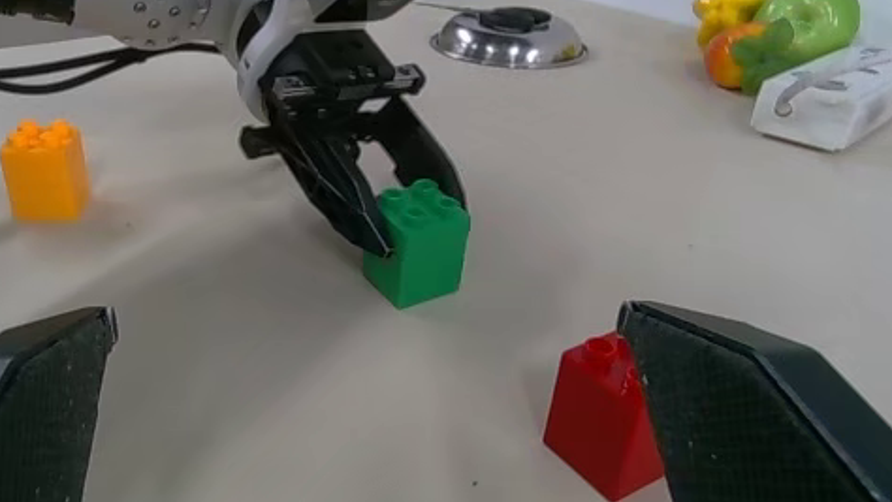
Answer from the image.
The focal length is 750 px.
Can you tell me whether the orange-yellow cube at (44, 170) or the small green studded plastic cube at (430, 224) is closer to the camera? small green studded plastic cube
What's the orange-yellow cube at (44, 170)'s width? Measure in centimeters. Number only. 3.7
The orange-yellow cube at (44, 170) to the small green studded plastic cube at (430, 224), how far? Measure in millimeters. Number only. 185
